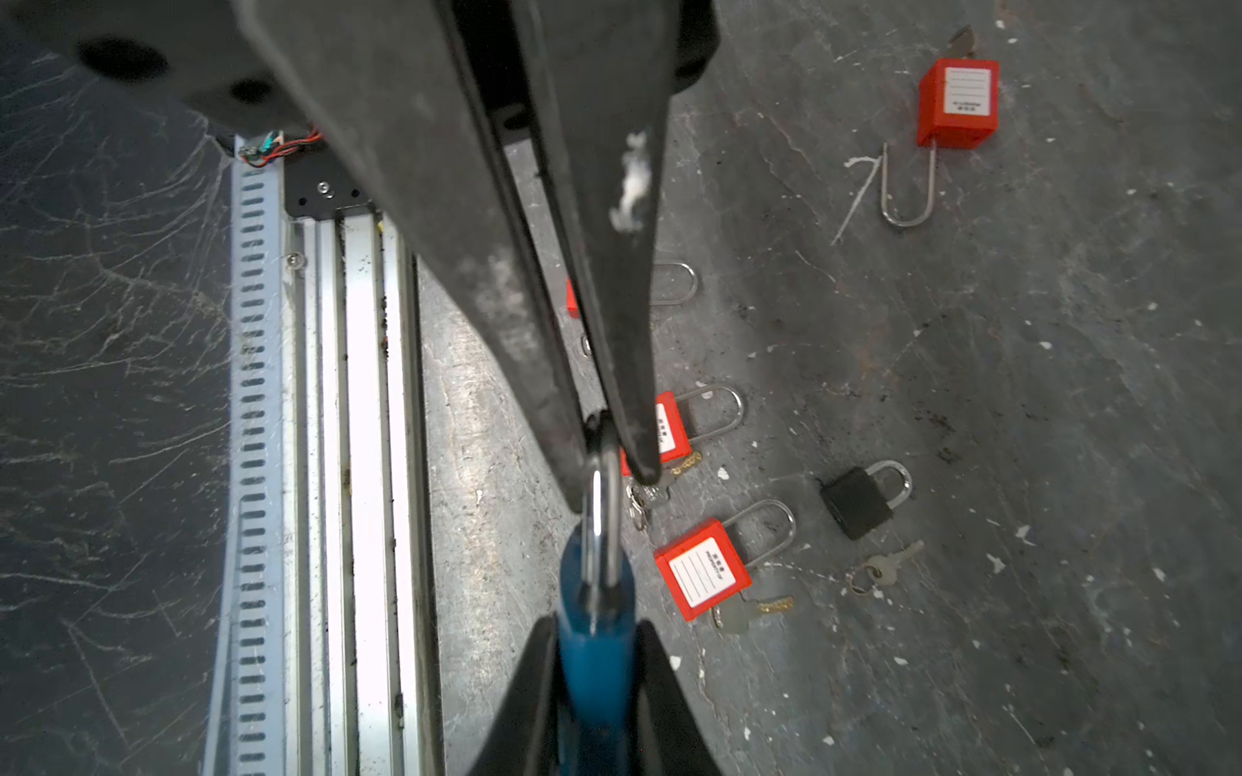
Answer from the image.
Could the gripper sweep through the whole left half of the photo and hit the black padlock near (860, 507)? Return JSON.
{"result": "no"}

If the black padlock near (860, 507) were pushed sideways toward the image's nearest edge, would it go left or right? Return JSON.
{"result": "right"}

